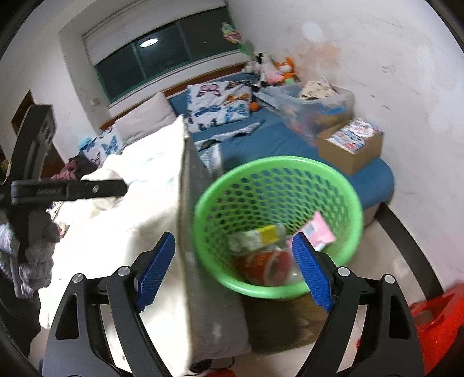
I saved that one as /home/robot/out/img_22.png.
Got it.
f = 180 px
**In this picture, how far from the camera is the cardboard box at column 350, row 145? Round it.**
Around 0.61 meters.

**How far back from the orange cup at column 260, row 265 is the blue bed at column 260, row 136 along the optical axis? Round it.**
0.73 meters more distance.

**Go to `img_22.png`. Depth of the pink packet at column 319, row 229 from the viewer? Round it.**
It's 0.33 meters away.

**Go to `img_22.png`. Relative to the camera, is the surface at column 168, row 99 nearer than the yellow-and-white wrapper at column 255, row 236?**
no

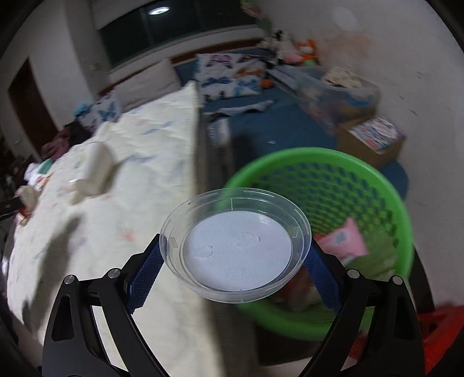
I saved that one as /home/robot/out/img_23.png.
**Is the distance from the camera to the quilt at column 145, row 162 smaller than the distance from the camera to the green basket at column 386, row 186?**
no

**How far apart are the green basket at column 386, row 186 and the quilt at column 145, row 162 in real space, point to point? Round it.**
Estimated: 0.39 meters.

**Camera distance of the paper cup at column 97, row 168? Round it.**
The paper cup at column 97, row 168 sits about 0.24 meters away.

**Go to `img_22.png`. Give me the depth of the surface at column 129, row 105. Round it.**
Somewhere near 1.99 meters.

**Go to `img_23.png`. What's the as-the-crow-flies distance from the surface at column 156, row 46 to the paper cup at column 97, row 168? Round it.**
Estimated: 2.39 meters.

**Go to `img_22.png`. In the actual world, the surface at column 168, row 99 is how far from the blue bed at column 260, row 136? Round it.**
About 1.06 meters, straight-line.

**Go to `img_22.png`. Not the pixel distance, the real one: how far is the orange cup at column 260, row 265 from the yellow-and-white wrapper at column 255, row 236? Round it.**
Roughly 0.07 meters in a straight line.

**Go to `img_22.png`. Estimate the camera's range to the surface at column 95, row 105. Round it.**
Depth: 1.62 meters.

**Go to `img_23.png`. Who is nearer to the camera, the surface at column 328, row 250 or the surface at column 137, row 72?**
The surface at column 328, row 250 is the nearer one.

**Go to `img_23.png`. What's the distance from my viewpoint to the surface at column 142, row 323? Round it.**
Estimated at 0.11 meters.

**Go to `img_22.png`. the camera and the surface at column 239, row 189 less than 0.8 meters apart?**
yes

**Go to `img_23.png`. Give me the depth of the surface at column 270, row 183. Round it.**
About 0.29 meters from the camera.

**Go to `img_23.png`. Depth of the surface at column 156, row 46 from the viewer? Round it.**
The depth is 1.61 meters.

